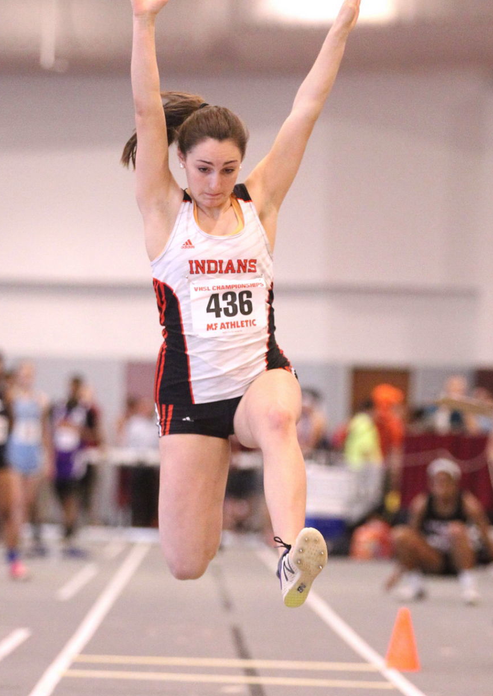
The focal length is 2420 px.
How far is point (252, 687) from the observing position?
1012 cm

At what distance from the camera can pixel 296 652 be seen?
12311 mm

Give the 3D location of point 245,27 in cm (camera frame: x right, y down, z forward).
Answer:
(-1, -272, 2057)

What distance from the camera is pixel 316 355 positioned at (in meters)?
32.4

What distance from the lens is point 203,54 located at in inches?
822

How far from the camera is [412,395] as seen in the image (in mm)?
32595

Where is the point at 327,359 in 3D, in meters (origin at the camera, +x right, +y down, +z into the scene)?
(1.09, 0.16, 32.41)

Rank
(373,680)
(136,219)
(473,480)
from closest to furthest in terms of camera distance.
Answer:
(373,680)
(473,480)
(136,219)

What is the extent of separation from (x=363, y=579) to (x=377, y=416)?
7.39 m

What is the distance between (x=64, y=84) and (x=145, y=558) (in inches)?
332

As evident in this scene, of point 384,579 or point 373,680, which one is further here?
point 384,579

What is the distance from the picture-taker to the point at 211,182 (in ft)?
22.9

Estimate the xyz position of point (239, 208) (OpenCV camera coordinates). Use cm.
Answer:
(-2, -42, 730)

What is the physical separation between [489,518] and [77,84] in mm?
8864

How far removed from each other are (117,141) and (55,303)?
8.61 feet

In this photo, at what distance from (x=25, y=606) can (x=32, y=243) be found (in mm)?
16776

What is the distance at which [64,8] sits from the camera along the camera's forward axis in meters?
20.6

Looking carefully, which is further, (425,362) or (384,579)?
(425,362)

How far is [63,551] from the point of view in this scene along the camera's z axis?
78.2 feet

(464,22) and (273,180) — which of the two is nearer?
(273,180)

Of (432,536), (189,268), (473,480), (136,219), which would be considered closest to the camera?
(189,268)

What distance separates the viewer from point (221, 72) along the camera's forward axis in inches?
870

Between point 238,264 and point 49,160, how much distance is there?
24.3m
